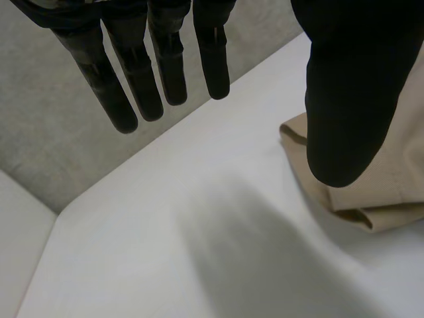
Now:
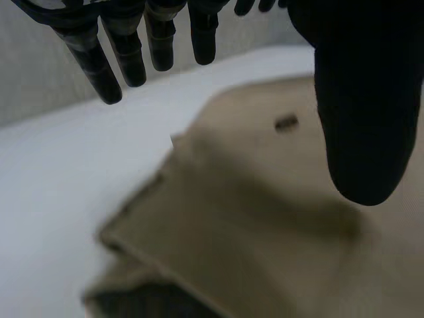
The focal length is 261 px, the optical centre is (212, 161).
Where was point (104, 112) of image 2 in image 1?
[280, 75]
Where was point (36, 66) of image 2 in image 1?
[197, 53]
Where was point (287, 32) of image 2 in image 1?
out of view
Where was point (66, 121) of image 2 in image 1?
[244, 95]
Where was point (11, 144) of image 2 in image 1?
[211, 128]
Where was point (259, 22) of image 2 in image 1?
out of view
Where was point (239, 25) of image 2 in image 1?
out of view
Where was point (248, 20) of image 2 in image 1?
out of view
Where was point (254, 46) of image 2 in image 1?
out of view
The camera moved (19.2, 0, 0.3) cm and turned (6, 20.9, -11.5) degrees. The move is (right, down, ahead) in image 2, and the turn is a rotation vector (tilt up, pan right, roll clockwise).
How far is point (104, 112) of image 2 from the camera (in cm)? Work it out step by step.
In image 1: (280, 75)
Lens distortion: small
With the camera's turn undone = (280, 75) rotated by (-6, -20.9, 11.5) degrees = (195, 112)
Disparity in x = 195 − 104 = 91 px
Pixels from centre = 195 − 212 = -17 px
Depth = (focal length × move right − pixels from centre × move ahead) ÷ disparity = (261 × 19.2 − (-17) × 0.3) ÷ 91 = (5011.2 − (-5.1)) ÷ 91 = 5016.3 ÷ 91 = 55.1 cm
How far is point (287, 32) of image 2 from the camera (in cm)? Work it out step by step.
In image 1: out of view, so can't triangulate
Estimated depth ≈ 96.6 cm
